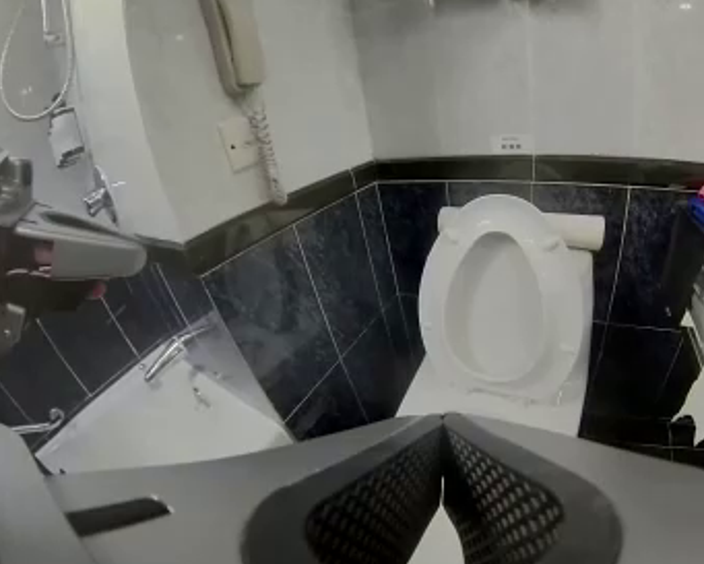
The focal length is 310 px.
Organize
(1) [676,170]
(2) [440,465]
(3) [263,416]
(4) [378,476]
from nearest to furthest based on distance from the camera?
(4) [378,476]
(2) [440,465]
(1) [676,170]
(3) [263,416]

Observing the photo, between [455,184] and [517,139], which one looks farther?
[455,184]

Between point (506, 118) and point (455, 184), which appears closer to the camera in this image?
point (506, 118)

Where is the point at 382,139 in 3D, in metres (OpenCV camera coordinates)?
(0.074, -0.400, 0.825)

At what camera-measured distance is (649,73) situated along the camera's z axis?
1.147ft

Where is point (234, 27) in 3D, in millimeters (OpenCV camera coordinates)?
(-220, -404, 430)

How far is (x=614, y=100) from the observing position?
425mm

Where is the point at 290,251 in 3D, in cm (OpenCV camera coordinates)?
(-13.9, -6.8, 71.3)

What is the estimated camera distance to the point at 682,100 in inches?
12.96

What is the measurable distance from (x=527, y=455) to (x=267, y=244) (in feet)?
2.117

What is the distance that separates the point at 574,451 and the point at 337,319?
82.1 centimetres

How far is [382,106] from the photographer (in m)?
0.769

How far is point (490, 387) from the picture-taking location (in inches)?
25.49

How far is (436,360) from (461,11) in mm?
819

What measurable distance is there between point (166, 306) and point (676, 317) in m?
1.244

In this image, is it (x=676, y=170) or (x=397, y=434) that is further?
(x=676, y=170)

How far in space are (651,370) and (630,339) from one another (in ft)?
0.521

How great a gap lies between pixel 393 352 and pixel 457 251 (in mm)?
656

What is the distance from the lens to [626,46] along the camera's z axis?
0.353 metres

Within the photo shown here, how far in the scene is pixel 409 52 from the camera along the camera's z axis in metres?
0.646

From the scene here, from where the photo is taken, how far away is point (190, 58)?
1.474 ft

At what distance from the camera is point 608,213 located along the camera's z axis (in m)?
0.551

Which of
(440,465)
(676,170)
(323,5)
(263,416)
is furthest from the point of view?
(263,416)
